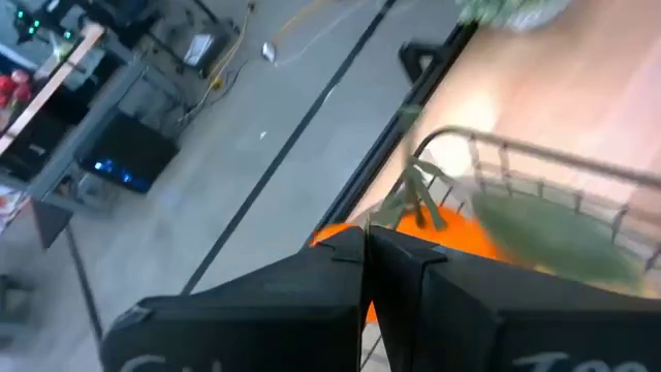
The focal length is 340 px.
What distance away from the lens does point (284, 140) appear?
1808 mm

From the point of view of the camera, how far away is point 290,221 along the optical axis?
1516mm

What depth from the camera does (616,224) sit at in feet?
0.931

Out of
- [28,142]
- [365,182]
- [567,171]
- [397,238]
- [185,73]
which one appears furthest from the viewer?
[185,73]

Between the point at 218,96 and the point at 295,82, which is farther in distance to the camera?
the point at 218,96

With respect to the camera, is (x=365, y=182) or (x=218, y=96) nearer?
(x=365, y=182)

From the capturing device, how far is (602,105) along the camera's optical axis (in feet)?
1.089

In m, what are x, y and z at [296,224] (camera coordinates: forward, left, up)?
(1.491, 0.162, -0.159)

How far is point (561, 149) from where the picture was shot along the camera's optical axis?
1.098ft

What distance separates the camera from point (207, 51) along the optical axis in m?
2.586

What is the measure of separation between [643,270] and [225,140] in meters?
2.093

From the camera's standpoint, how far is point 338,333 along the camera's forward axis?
1.49 inches

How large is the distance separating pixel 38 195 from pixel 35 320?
99.6cm

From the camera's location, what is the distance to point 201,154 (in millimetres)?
2167

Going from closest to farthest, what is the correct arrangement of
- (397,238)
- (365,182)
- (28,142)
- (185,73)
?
1. (397,238)
2. (365,182)
3. (28,142)
4. (185,73)

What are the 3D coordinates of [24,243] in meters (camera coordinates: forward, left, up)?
(2.991, 2.794, -0.492)

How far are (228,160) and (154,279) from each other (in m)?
0.776

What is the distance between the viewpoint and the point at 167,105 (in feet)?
8.455

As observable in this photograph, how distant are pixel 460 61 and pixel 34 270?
11.414 feet

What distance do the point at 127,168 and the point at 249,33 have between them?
1.389 meters

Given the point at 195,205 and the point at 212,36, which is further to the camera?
the point at 212,36

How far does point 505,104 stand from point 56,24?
2763 mm

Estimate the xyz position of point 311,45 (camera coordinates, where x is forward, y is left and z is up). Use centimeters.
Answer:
(211.0, 14.0, 90.4)
